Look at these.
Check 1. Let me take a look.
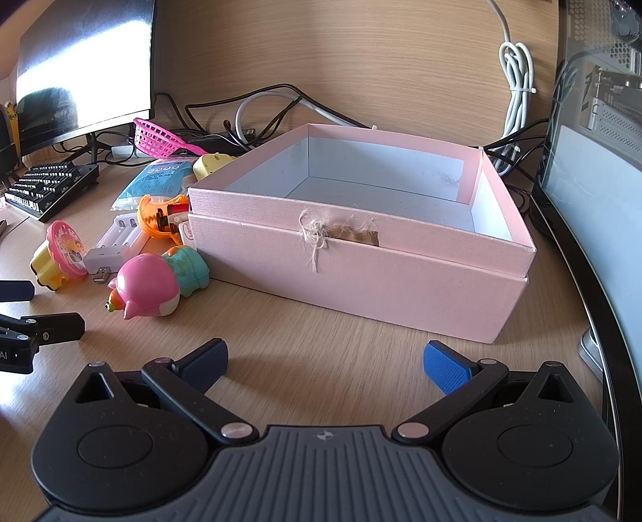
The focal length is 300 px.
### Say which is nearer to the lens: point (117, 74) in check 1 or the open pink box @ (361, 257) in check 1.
That would be the open pink box @ (361, 257) in check 1.

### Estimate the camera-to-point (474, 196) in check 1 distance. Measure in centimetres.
Its depth is about 27.2 centimetres.

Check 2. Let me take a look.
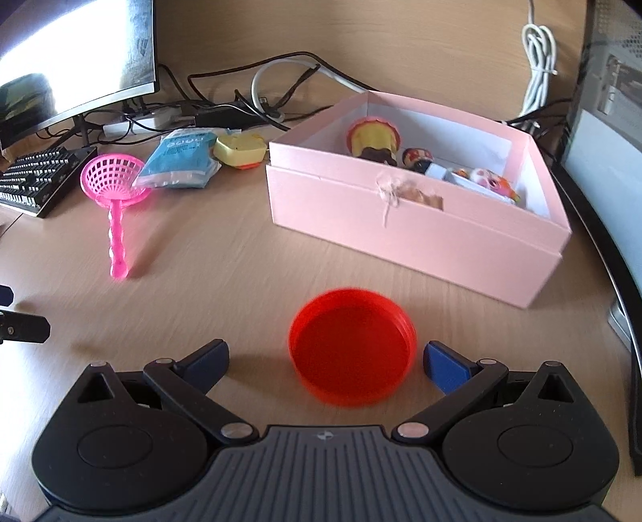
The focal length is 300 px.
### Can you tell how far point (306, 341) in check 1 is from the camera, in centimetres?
Around 15.9 centimetres.

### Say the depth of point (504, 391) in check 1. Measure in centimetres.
That's 7.7 centimetres.

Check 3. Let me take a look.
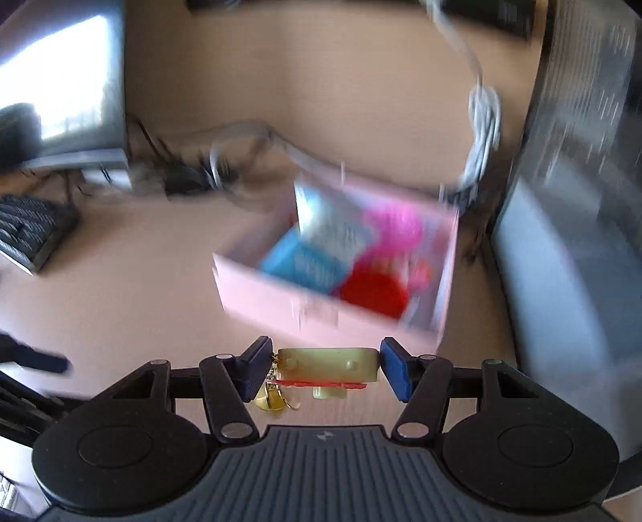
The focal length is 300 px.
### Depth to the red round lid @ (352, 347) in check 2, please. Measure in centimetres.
14.9 centimetres from the camera.

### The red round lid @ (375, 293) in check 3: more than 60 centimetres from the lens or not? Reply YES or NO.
NO.

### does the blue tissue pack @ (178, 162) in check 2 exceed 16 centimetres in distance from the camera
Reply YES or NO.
YES.

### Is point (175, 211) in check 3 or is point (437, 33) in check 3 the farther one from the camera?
Point (175, 211) in check 3, I'd say.

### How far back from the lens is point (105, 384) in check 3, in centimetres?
The camera is 20.9 centimetres from point (105, 384) in check 3.

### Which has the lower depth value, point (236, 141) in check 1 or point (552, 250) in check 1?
I'd say point (552, 250) in check 1.

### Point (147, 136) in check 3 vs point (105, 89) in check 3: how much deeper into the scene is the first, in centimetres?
Approximately 17.7 centimetres.

